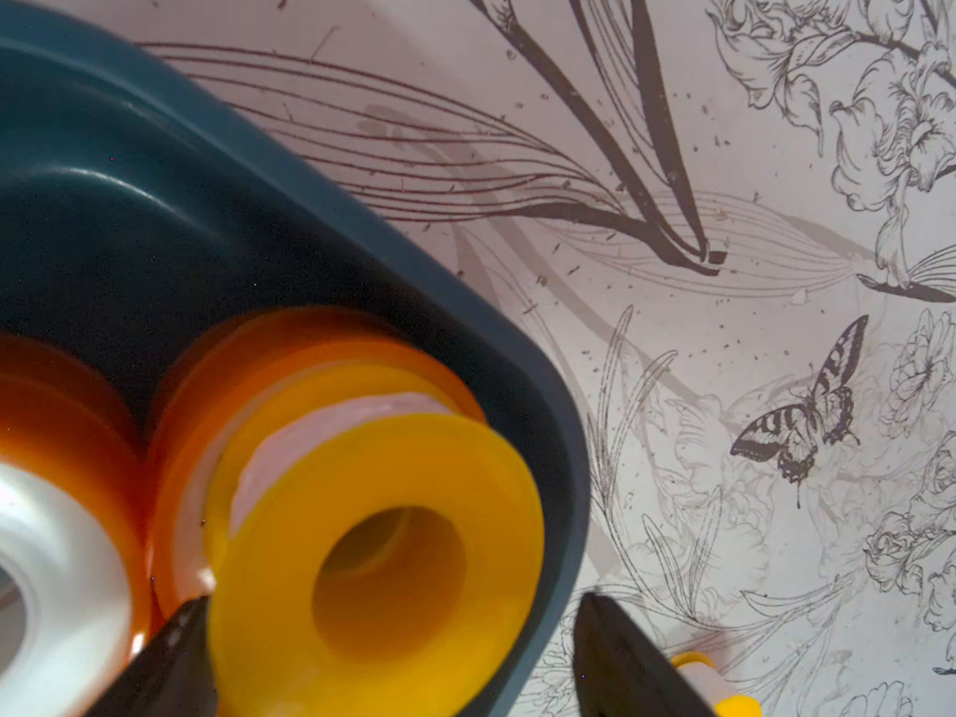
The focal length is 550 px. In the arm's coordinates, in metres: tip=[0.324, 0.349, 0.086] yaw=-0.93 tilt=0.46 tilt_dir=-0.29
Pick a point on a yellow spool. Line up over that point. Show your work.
Yellow spool: at (337, 652)
Where the gripper would land: (400, 633)
Offset right in the picture ≈ -0.012 m
Offset up in the picture ≈ 0.000 m
Picture right, in the arm's axes = (cos(yaw), sin(yaw)) = (cos(-0.93), sin(-0.93)) = (0.598, -0.802)
Picture up, in the arm's axes = (-sin(yaw), cos(yaw)) = (0.802, 0.598)
Move = offset right × picture right + offset up × picture up = -0.012 × (0.598, -0.802) + 0.000 × (0.802, 0.598) = (-0.007, 0.010) m
New position = tip + move = (0.324, 0.349) + (-0.007, 0.010) = (0.317, 0.359) m
Distance to move = √((-0.007)² + 0.010²) = 0.012 m
Already lined up (within 0.02 m)? 0.012 < 0.02, so yes
